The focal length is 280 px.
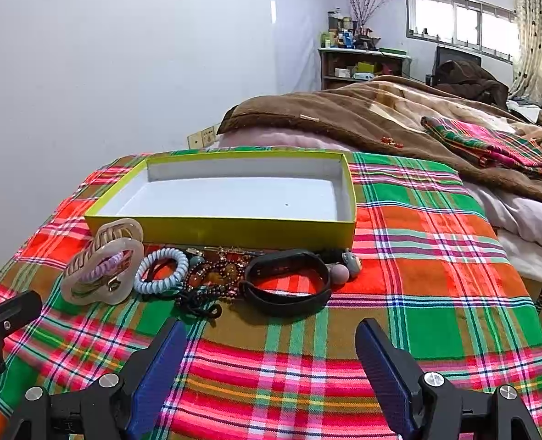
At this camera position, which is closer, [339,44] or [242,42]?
[242,42]

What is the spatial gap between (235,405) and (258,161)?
29.0 cm

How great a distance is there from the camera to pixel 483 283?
18.8 cm

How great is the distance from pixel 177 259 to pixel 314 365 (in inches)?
5.56

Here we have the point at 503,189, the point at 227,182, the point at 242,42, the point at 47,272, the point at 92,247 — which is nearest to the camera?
the point at 92,247

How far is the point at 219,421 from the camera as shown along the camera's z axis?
0.123 meters

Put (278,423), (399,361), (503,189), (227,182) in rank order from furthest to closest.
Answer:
1. (503,189)
2. (227,182)
3. (278,423)
4. (399,361)

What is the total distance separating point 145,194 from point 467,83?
2.331 m

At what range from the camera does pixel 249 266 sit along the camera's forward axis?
0.206 m

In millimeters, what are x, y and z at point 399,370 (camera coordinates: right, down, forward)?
(40, 46, 72)

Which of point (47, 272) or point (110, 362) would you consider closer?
point (110, 362)

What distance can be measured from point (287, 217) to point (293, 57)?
1916 mm

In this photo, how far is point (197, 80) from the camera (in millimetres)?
1185

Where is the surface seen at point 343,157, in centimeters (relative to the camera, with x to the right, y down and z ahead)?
(8.7, -7.7, 33.2)

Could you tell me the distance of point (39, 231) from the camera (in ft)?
0.972

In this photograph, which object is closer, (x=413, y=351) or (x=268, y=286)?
(x=413, y=351)

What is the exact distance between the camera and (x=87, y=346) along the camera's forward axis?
0.542ft

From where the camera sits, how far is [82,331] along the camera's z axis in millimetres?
177

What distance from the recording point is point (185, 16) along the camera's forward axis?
3.237 ft

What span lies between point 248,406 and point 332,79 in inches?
99.20

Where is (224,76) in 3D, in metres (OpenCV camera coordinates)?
(-0.236, -0.751, 1.325)

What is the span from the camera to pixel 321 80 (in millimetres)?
2211

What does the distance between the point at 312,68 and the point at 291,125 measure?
1.834 meters
